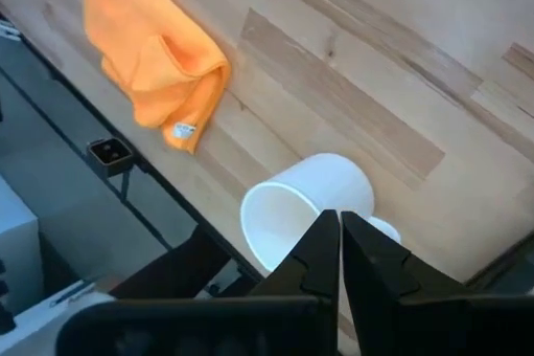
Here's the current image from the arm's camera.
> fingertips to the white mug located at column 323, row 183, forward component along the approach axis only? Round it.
About 14 centimetres along the axis.
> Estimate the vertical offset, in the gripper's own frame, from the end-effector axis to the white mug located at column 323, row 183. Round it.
Shift 5 centimetres down.
